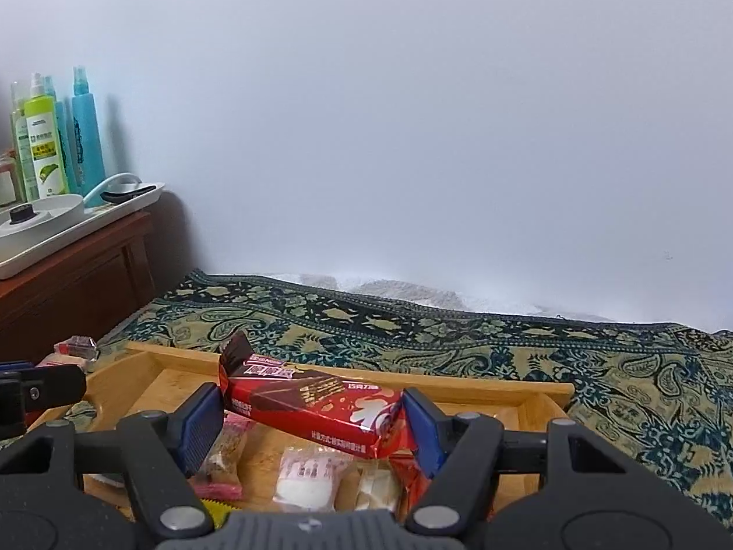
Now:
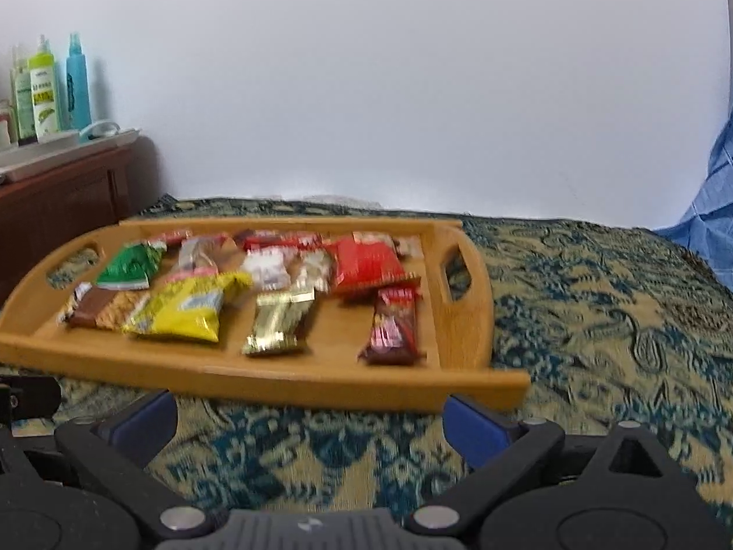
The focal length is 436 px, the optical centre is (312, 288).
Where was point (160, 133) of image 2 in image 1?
[187, 190]
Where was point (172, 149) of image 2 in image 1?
[203, 210]
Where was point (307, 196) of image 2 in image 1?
[367, 283]
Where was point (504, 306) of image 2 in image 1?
hidden
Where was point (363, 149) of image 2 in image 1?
[439, 226]
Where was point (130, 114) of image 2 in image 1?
[155, 162]
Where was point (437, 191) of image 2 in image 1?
[525, 280]
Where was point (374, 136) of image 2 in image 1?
[453, 211]
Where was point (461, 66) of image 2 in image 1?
[565, 124]
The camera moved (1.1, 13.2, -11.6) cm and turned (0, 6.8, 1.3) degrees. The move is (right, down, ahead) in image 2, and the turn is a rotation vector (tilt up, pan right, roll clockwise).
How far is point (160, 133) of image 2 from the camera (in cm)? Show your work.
In image 1: (187, 190)
Lens distortion: too large to triangulate
Estimated depth ≈ 68.7 cm
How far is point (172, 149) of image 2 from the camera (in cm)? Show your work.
In image 1: (203, 210)
Lens distortion: too large to triangulate
Estimated depth ≈ 69.6 cm
